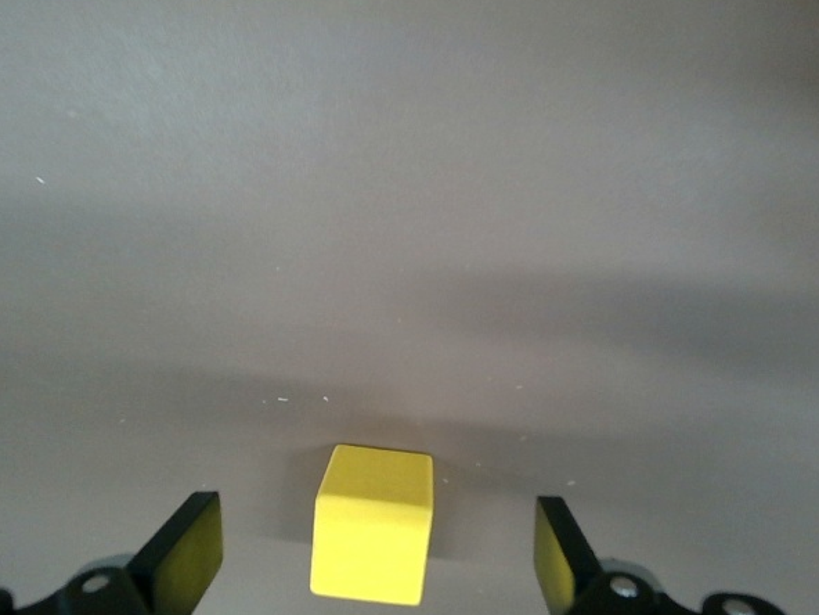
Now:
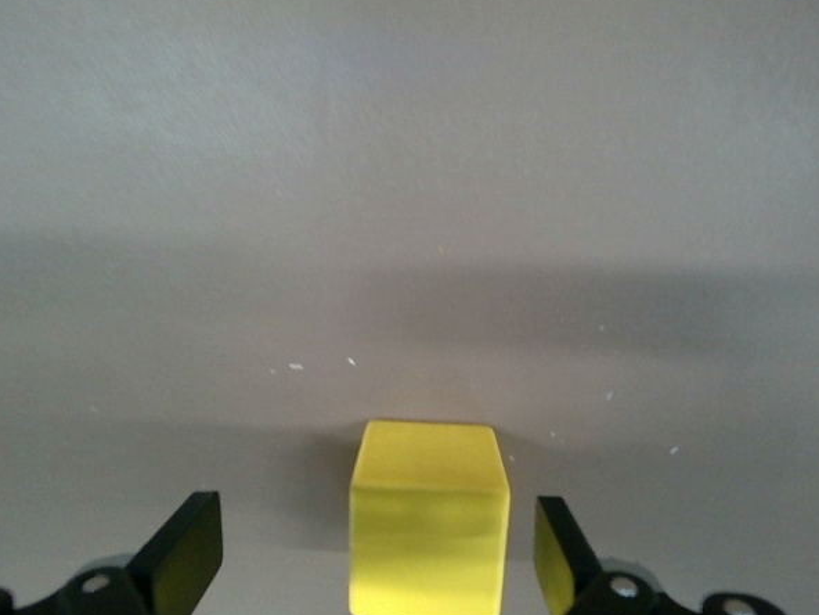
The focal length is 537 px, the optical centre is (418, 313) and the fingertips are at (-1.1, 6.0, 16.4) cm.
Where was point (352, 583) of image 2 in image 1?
[313, 569]
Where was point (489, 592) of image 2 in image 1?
[414, 582]
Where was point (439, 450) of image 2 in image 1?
[386, 473]
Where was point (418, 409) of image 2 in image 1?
[375, 438]
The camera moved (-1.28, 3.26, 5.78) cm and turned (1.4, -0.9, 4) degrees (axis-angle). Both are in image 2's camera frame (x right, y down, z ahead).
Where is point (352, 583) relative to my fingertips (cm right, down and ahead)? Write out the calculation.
Match in image 1: (313, 569)
Lens distortion: small
Corrected for the turn = (313, 569) rotated by (-1.4, 0.9, -4) degrees = (339, 591)
Disparity in x = 339 - 352 = -13 px
Pixels from centre = 339 - 418 = -79 px
Depth = (focal length * move right - pixels from centre * move ahead) / disparity = (537 * (-1.28) - (-79) * 5.78) / (-13) = (-687.36 - (-456.62)) / (-13) = -230.74 / (-13) = 17.7 cm
Right of the camera = (x - centre x) * depth / focal length = (352 - 418) * 17.7 / 537 = -2.2 cm
Down from the camera = (y - centre y) * depth / focal length = (583 - 313) * 17.7 / 537 = 8.9 cm
Offset = (right, down, depth) - fingertips = (-2.2, 8.9, 17.7) - (-1.1, 6.0, 16.4) = (-1.1, 2.9, 1.3) cm
Between the fingers? no
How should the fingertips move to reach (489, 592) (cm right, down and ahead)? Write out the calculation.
Match in image 1: (414, 582)
Lens distortion: small
Corrected for the turn = (414, 582) rotated by (-1.4, 0.9, -4) degrees = (442, 598)
Disparity in x = 442 - 489 = -47 px
Pixels from centre = 442 - 418 = 24 px
Depth = (focal length * move right - pixels from centre * move ahead) / disparity = (537 * (-1.28) - 24 * 5.78) / (-47) = (-687.36 - 138.72) / (-47) = -826.08 / (-47) = 17.6 cm
Right of the camera = (x - centre x) * depth / focal length = (489 - 418) * 17.6 / 537 = 2.3 cm
Down from the camera = (y - centre y) * depth / focal length = (592 - 313) * 17.6 / 537 = 9.1 cm
Offset = (right, down, depth) - fingertips = (2.3, 9.1, 17.6) - (-1.1, 6.0, 16.4) = (3.4, 3.1, 1.2) cm
Between the fingers? no
